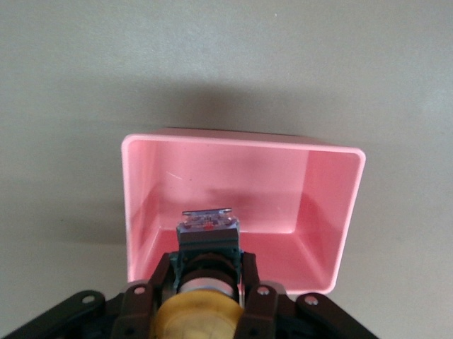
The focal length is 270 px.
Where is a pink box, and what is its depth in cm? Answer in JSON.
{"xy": [290, 187], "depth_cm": 24.7}
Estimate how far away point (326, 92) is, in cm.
22.5
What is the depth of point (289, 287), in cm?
20.2
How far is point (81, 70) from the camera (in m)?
0.20
